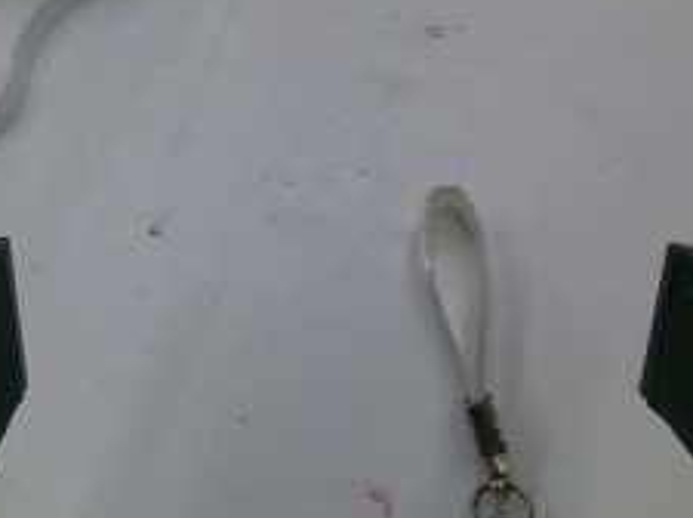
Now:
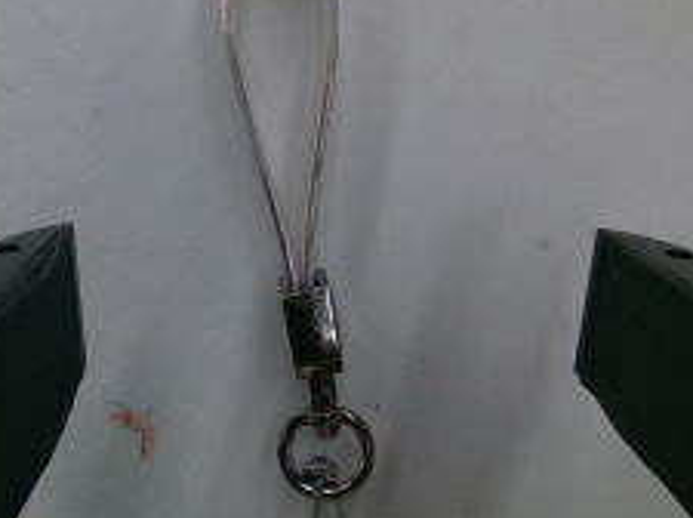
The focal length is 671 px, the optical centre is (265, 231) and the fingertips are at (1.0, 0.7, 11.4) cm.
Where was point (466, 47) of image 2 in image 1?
[567, 270]
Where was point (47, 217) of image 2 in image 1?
[325, 373]
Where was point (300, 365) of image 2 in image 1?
[482, 452]
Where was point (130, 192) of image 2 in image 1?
[373, 358]
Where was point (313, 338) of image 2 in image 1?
[487, 429]
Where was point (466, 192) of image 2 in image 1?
[579, 352]
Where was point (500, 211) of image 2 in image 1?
[602, 363]
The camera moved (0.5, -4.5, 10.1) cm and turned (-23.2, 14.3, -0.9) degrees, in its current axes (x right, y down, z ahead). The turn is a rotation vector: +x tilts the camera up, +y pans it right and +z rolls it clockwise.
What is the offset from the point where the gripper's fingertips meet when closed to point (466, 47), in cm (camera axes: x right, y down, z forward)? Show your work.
In image 1: (567, 270)
Lens distortion: small
Without the rotation = (567, 270) rotated by (23.2, -14.3, 0.9) degrees = (393, -1)
Shift in x = 393 - 466 = -73 px
Pixels from centre = 393 - 265 = 128 px
Depth = (focal length * move right - pixels from centre * move ahead) / shift = (671 * 0.5 - 128 * 10.1) / (-73) = (335.5 - 1292.8) / (-73) = -957.3 / (-73) = 13.1 cm
Right of the camera = (x - centre x) * depth / focal length = (466 - 265) * 13.1 / 671 = 3.9 cm
Down from the camera = (y - centre y) * depth / focal length = (47 - 231) * 13.1 / 671 = -3.6 cm
Offset = (right, down, depth) - fingertips = (3.9, -3.6, 13.1) - (1.0, 0.7, 11.4) = (2.9, -4.3, 1.7) cm
Between the fingers? no
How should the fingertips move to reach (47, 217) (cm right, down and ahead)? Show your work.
In image 1: (325, 373)
Lens distortion: small
Without the rotation = (325, 373) rotated by (23.2, -14.3, 0.9) degrees = (154, 96)
Shift in y = 96 - 217 = -121 px
Pixels from centre = 96 - 231 = -135 px
Depth = (focal length * move down - pixels from centre * move ahead) / shift = (671 * (-4.5) - (-135) * 10.1) / (-121) = (-3019.5 - (-1363.5)) / (-121) = -1656 / (-121) = 13.7 cm
Right of the camera = (x - centre x) * depth / focal length = (47 - 265) * 13.7 / 671 = -4.5 cm
Down from the camera = (y - centre y) * depth / focal length = (217 - 231) * 13.7 / 671 = -0.3 cm
Offset = (right, down, depth) - fingertips = (-4.5, -0.3, 13.7) - (1.0, 0.7, 11.4) = (-5.5, -1.0, 2.3) cm
Between the fingers? no
